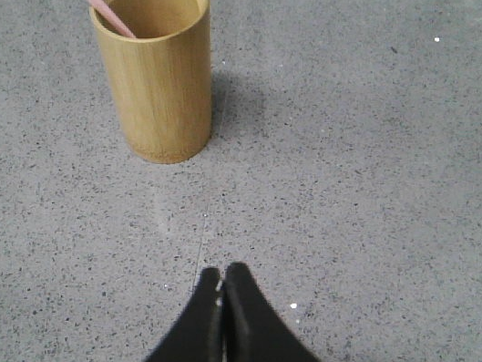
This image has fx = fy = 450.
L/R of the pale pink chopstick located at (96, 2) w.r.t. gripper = left
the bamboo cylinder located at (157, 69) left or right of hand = left
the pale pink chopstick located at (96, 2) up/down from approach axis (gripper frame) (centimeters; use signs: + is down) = -7.4
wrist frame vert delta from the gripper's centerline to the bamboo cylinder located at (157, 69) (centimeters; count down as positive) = -3.3
